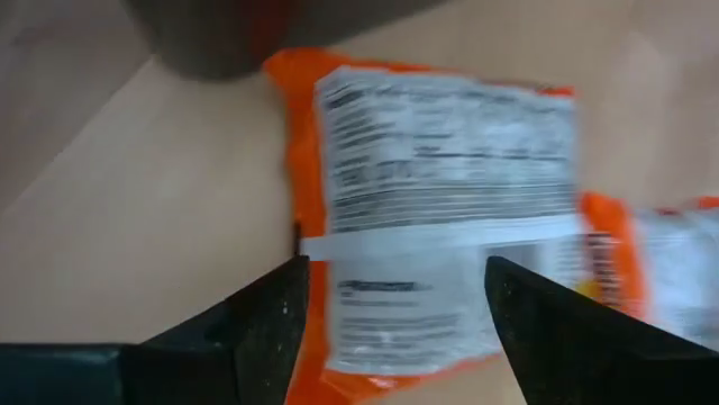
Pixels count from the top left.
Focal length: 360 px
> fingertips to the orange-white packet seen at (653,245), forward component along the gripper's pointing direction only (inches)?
2.2 inches forward.
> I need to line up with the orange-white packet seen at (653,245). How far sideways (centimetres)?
Roughly 12.5 centimetres to the right.
